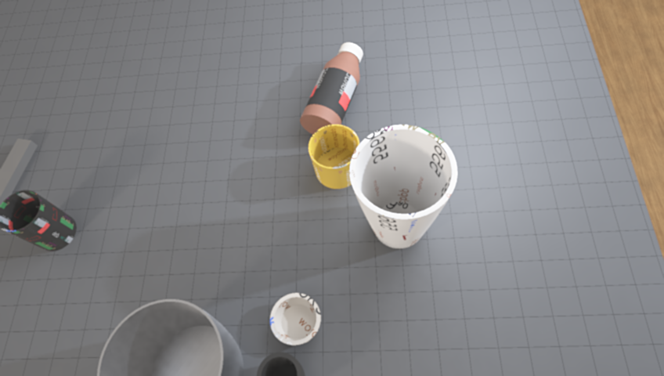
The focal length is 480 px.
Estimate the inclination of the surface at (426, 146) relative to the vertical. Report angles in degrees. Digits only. 6
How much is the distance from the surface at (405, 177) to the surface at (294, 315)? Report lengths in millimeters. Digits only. 182
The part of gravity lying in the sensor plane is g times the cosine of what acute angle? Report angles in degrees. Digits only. 63
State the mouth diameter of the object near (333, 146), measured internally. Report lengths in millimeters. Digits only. 53
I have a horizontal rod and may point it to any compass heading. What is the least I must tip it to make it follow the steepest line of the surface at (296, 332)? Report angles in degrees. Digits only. 0
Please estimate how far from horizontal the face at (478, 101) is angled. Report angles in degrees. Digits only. 0
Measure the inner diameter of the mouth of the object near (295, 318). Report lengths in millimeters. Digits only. 43
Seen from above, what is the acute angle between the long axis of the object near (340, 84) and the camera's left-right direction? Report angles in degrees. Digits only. 70
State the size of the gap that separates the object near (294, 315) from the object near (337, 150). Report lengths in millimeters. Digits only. 130
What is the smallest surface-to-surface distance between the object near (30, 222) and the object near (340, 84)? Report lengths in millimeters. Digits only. 291
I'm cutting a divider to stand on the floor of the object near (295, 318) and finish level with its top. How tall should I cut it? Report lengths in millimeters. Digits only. 16
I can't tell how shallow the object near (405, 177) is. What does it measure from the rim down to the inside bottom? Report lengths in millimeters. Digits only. 123
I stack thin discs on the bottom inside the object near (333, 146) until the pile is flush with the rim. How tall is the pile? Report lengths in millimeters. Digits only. 47
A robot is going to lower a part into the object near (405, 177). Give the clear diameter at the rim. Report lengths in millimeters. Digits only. 83
